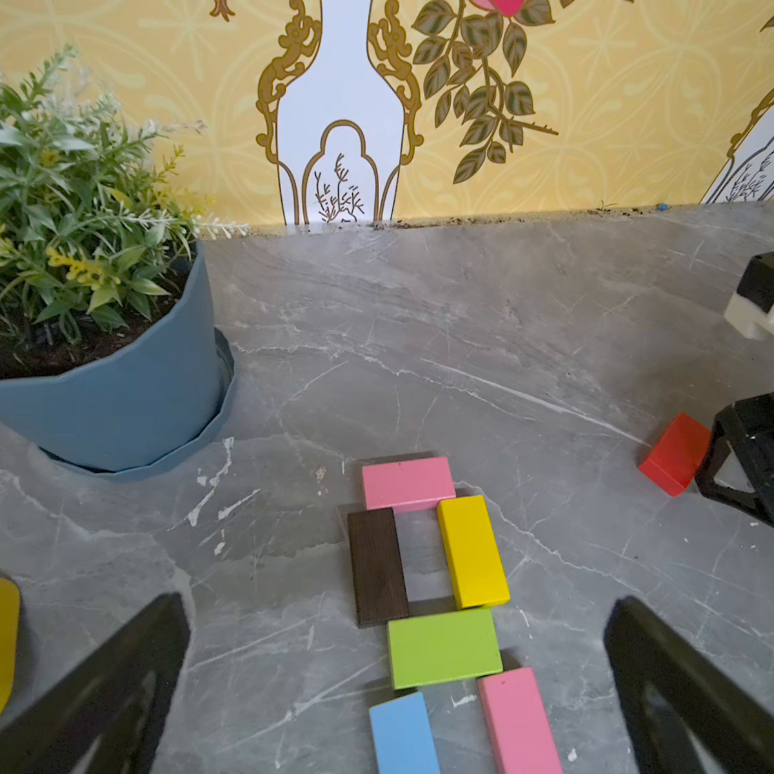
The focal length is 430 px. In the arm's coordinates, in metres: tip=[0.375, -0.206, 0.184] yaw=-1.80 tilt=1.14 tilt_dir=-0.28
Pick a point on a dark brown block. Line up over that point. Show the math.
Dark brown block: at (377, 567)
Spot straight below the gripper: (355, 689)
Error right in the image ≈ 0.010 m
Error up in the image ≈ 0.055 m
Image right, in the arm's axes = (cos(yaw), sin(yaw)) = (cos(-1.80), sin(-1.80)) = (-0.227, -0.974)
Image up, in the arm's axes = (-sin(yaw), cos(yaw)) = (0.974, -0.227)
Move = error right × image right + error up × image up = 0.010 × (-0.227, -0.974) + 0.055 × (0.974, -0.227) = (0.051, -0.022) m
Target = tip + move = (0.375, -0.206) + (0.051, -0.022) = (0.426, -0.228) m
Length of the move = √(0.051² + (-0.022)²) = 0.056 m
Lined up already (within 0.02 m)? 0.056 ≥ 0.02, so no
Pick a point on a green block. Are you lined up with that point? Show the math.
Green block: at (443, 647)
Spot straight below the gripper: (355, 689)
Error right in the image ≈ 0.045 m
Error up in the image ≈ 0.017 m
Image right, in the arm's axes = (cos(yaw), sin(yaw)) = (cos(-1.80), sin(-1.80)) = (-0.227, -0.974)
Image up, in the arm's axes = (-sin(yaw), cos(yaw)) = (0.974, -0.227)
Move = error right × image right + error up × image up = 0.045 × (-0.227, -0.974) + 0.017 × (0.974, -0.227) = (0.006, -0.048) m
Target = tip + move = (0.375, -0.206) + (0.006, -0.048) = (0.381, -0.254) m
Length of the move = √(0.006² + (-0.048)²) = 0.048 m
Lined up (within 0.02 m)? 0.048 ≥ 0.02, so no
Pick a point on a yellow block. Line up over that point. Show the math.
Yellow block: at (472, 550)
Spot straight below the gripper: (355, 689)
Error right in the image ≈ 0.068 m
Error up in the image ≈ 0.065 m
Image right, in the arm's axes = (cos(yaw), sin(yaw)) = (cos(-1.80), sin(-1.80)) = (-0.227, -0.974)
Image up, in the arm's axes = (-sin(yaw), cos(yaw)) = (0.974, -0.227)
Move = error right × image right + error up × image up = 0.068 × (-0.227, -0.974) + 0.065 × (0.974, -0.227) = (0.048, -0.081) m
Target = tip + move = (0.375, -0.206) + (0.048, -0.081) = (0.423, -0.287) m
Length of the move = √(0.048² + (-0.081)²) = 0.094 m
Lined up already (within 0.02 m)? 0.094 ≥ 0.02, so no
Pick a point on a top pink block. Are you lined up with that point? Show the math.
Top pink block: at (408, 482)
Spot straight below the gripper: (355, 689)
Error right in the image ≈ 0.030 m
Error up in the image ≈ 0.106 m
Image right, in the arm's axes = (cos(yaw), sin(yaw)) = (cos(-1.80), sin(-1.80)) = (-0.227, -0.974)
Image up, in the arm's axes = (-sin(yaw), cos(yaw)) = (0.974, -0.227)
Move = error right × image right + error up × image up = 0.030 × (-0.227, -0.974) + 0.106 × (0.974, -0.227) = (0.096, -0.053) m
Target = tip + move = (0.375, -0.206) + (0.096, -0.053) = (0.471, -0.259) m
Length of the move = √(0.096² + (-0.053)²) = 0.110 m
Lined up (within 0.02 m)? 0.110 ≥ 0.02, so no
